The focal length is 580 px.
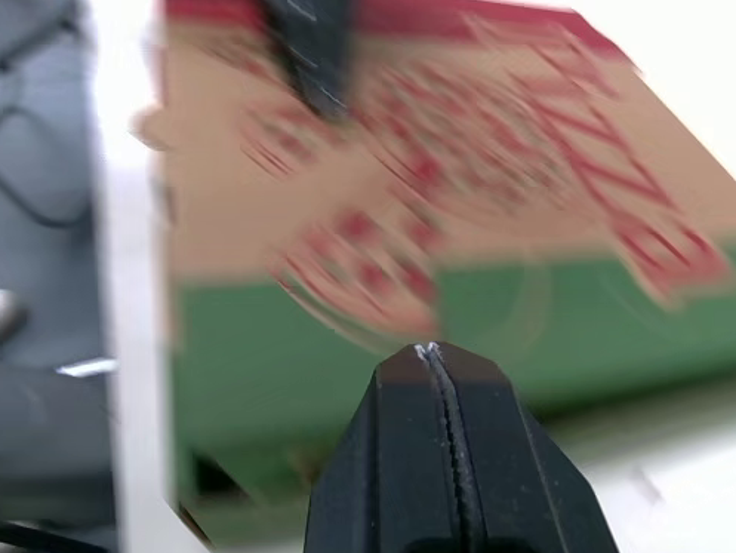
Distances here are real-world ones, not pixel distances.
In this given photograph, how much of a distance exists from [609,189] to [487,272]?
68 mm

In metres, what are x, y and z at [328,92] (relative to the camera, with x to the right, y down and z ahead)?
(-0.013, -0.060, 0.194)

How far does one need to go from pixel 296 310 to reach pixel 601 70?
19.0cm

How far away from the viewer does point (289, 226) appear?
0.550 ft

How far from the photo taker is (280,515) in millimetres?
157

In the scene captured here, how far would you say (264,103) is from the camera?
19.8 centimetres

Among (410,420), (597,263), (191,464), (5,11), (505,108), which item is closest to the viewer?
(410,420)

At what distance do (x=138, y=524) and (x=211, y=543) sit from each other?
0.089ft

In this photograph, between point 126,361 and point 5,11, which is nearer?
point 126,361

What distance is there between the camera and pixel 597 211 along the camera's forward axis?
0.195 meters

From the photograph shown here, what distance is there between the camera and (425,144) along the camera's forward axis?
0.668ft

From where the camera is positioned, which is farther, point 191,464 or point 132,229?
point 132,229

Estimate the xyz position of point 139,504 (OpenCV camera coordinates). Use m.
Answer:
(-0.074, 0.074, 0.183)

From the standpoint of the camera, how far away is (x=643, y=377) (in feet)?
0.518

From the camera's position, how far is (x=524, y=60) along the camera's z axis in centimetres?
25.2

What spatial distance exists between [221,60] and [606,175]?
0.470ft

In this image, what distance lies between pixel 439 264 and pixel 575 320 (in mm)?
42

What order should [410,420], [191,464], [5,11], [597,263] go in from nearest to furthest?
[410,420], [191,464], [597,263], [5,11]

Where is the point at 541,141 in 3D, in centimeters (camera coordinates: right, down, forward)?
(6.5, -5.0, 21.7)

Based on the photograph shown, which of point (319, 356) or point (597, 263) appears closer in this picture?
point (319, 356)

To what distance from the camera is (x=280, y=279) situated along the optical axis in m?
0.155

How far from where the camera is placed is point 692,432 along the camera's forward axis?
200 millimetres

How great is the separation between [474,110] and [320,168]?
73 mm
